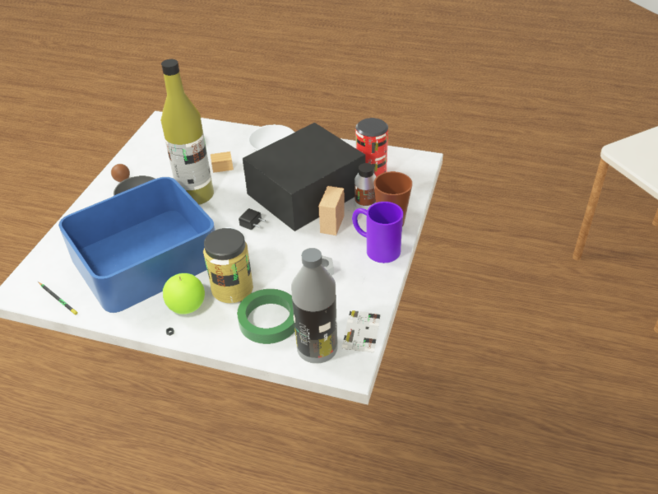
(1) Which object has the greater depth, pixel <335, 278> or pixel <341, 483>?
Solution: pixel <341, 483>
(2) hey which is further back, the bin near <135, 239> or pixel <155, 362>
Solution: pixel <155, 362>
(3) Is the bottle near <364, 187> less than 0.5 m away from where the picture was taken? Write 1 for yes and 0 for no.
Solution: 0
